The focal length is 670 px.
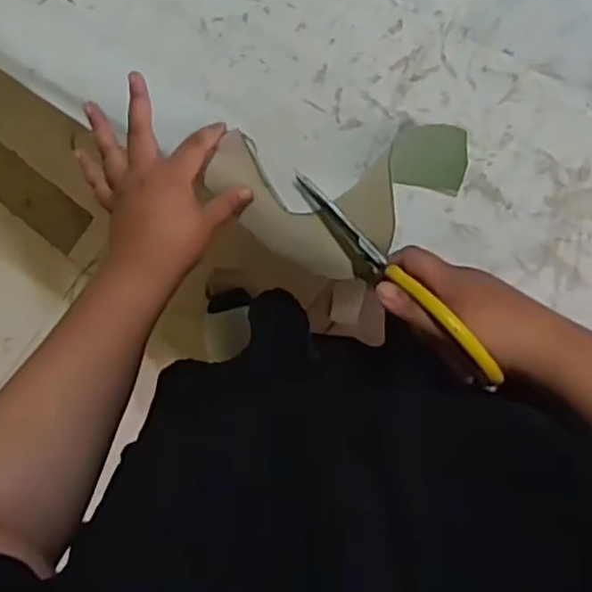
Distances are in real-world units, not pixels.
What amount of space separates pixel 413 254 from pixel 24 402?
0.31 meters

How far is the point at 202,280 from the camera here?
1.36 meters

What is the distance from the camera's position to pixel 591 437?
44.9 cm

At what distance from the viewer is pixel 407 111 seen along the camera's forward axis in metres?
0.57

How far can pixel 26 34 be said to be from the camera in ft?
1.78

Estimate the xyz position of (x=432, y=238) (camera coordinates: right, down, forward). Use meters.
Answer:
(0.107, -0.050, 0.574)

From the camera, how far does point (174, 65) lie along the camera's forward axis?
0.56 metres

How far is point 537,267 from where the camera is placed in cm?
58.7

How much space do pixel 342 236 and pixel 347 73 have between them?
0.457 feet

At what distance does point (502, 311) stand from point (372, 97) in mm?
204

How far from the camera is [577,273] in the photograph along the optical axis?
0.59 metres

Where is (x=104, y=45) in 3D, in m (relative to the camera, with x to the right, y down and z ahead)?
(-0.169, -0.223, 0.553)

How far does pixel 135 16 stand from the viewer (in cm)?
55.3

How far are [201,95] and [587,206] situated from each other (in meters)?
0.33

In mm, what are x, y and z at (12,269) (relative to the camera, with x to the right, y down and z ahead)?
(-622, -56, 1393)

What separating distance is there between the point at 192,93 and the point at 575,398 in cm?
36.4

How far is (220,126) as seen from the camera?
0.56 meters
